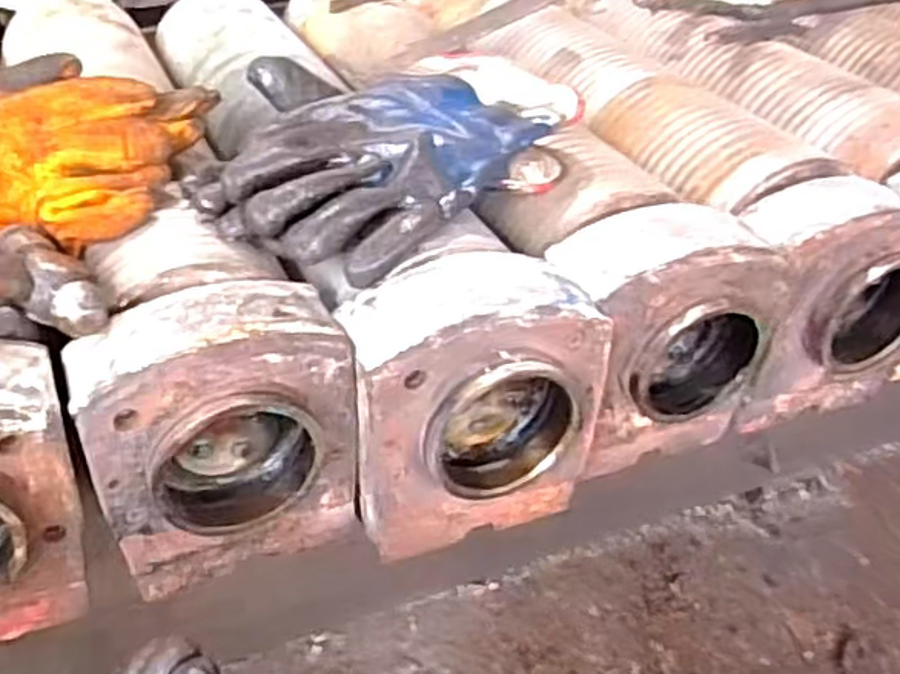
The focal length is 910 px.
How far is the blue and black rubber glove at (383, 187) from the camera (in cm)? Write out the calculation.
Edges: (188, 181), (558, 176)
Physical size ≈ 26.7 cm
Size in the image = √((558 - 188)² + (181 - 176)²) = 370 px
Depth = focal length · physical size / size in the image = 910 · 26.7 / 370 = 65.7 cm
